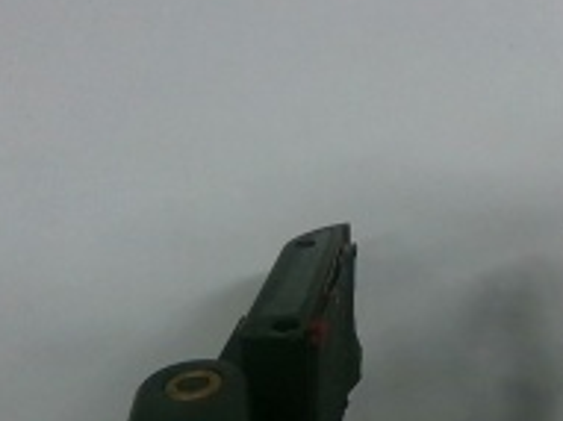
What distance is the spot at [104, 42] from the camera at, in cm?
The depth is 16.7 cm.

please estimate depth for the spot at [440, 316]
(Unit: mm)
Roughly 120 mm.

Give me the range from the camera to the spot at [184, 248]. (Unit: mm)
The camera is 136 mm from the spot at [184, 248].

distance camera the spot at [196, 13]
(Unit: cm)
About 16.8 cm from the camera.

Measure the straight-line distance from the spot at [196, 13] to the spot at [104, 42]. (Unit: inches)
They're about 0.9 in apart.

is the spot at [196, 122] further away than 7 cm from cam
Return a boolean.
True

